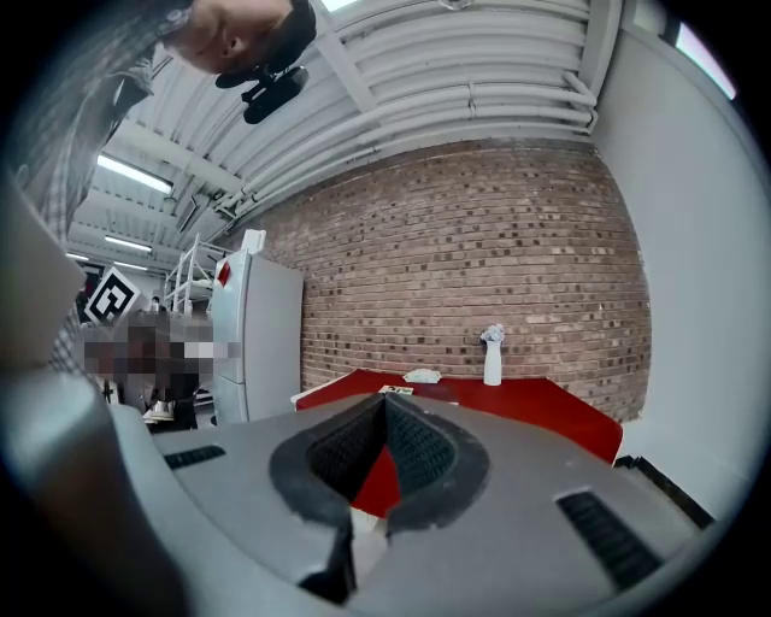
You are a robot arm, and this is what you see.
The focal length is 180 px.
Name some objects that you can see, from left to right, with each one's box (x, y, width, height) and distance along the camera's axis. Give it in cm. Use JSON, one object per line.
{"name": "white refrigerator", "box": [211, 249, 93, 176], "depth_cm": 103.9}
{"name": "white vase", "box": [483, 341, 19, 45], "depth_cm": 84.5}

